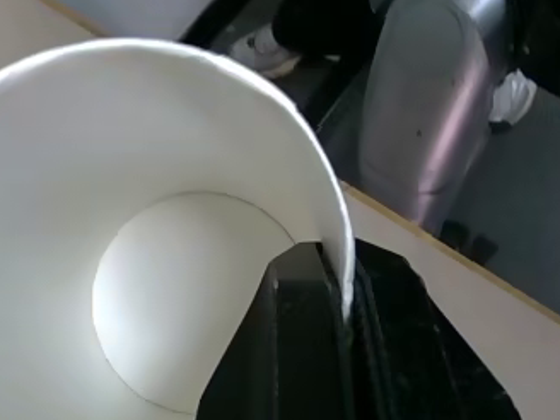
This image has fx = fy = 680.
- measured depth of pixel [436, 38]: 42.3 cm.
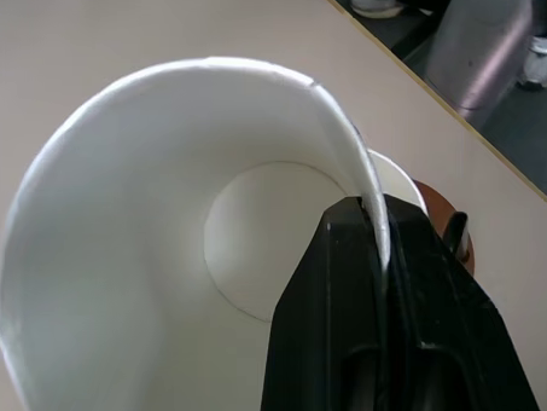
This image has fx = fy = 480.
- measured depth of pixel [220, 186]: 14.4 cm.
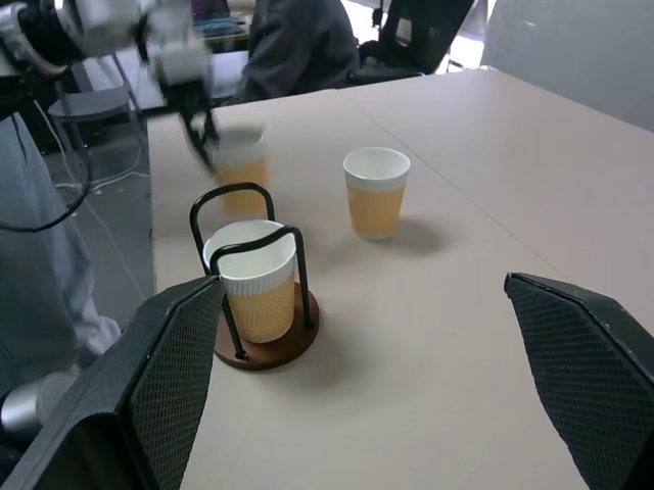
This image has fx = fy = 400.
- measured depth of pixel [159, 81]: 37.1 cm.
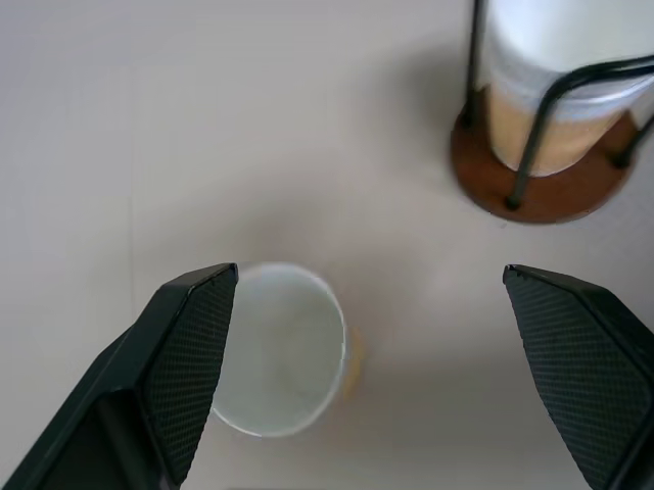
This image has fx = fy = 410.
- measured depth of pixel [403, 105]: 27.6 cm.
